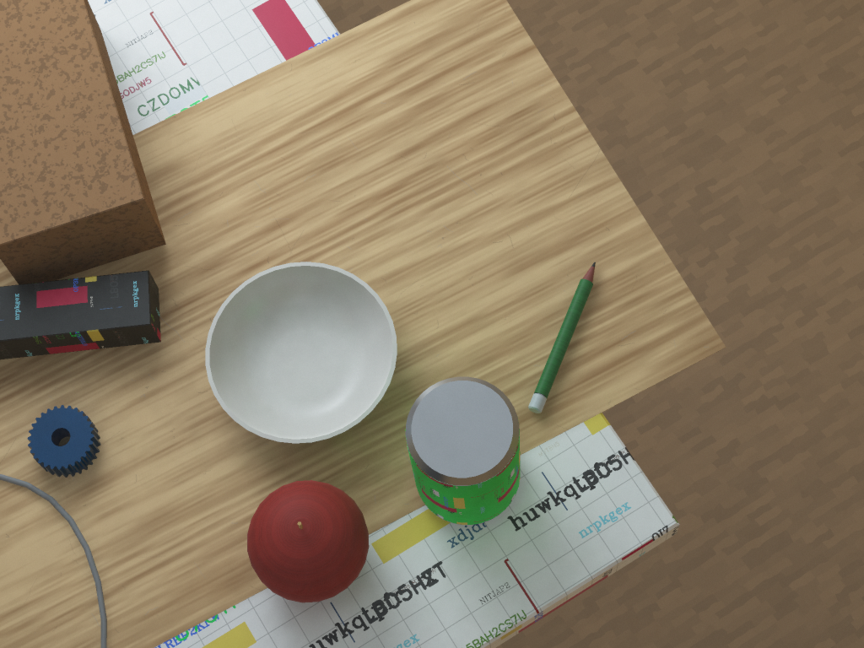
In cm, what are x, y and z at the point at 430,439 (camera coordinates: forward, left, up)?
(114.3, 0.1, -7.4)

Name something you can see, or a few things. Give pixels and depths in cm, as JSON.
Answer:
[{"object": "gear", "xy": [61, 429], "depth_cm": 125.5}, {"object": "bowl", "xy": [300, 352], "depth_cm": 128.2}]

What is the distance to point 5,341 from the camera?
126.2cm

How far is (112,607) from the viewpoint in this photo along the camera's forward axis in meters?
1.226

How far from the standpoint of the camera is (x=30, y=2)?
1.307 meters

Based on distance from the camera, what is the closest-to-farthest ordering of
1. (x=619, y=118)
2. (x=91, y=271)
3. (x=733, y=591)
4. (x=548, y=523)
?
(x=548, y=523) < (x=91, y=271) < (x=733, y=591) < (x=619, y=118)

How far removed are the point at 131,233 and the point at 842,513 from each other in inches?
38.56

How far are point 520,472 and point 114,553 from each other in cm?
29.0

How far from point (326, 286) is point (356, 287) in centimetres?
2.5

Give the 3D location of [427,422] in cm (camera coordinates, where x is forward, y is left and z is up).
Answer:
(114.7, 0.3, -6.4)

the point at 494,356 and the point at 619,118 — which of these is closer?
the point at 494,356

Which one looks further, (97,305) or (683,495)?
(683,495)

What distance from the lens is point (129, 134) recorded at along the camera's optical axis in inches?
51.85

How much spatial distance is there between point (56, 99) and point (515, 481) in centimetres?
43.0

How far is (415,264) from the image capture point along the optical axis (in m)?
1.306

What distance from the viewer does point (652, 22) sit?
217.5cm

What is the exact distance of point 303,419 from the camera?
1260 millimetres

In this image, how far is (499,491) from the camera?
1.178 meters
